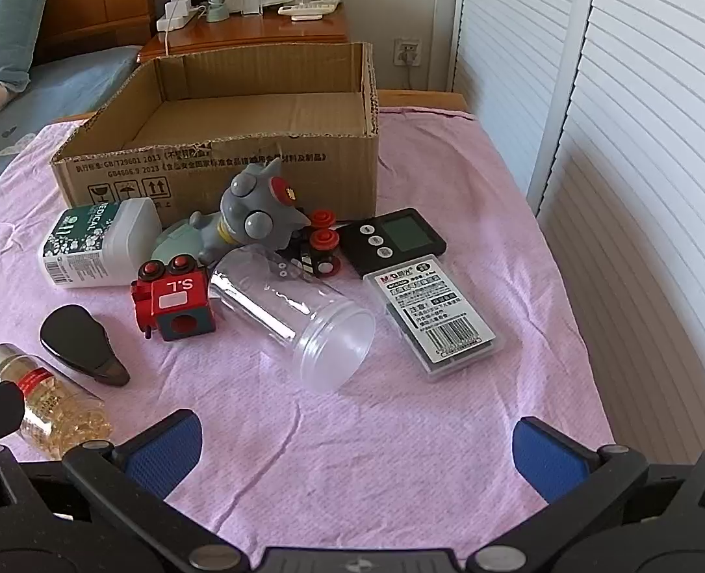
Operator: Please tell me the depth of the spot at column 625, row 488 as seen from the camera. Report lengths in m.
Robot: ~0.068 m
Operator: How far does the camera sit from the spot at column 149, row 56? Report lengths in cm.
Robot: ~92.2 cm
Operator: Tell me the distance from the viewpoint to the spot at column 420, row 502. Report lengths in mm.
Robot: ~221 mm
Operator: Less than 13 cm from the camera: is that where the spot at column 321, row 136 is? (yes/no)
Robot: no
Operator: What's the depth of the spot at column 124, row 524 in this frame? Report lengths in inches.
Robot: ~2.4 in
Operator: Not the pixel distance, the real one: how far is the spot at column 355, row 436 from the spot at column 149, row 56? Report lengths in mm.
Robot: ~1003 mm
